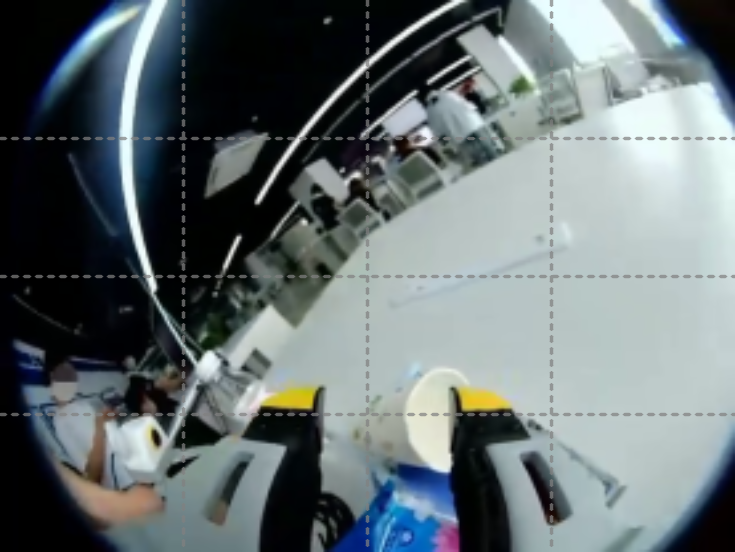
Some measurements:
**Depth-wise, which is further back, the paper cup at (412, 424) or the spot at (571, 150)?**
the spot at (571, 150)

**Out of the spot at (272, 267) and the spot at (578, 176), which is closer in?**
the spot at (578, 176)

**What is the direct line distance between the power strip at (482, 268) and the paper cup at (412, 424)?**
0.257 m

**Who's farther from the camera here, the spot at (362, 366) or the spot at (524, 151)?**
the spot at (524, 151)

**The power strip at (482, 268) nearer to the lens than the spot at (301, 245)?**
yep

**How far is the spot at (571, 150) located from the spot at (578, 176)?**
0.168 m

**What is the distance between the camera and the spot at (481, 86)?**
3.671 m

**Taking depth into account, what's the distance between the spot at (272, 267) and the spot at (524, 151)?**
5.181 m

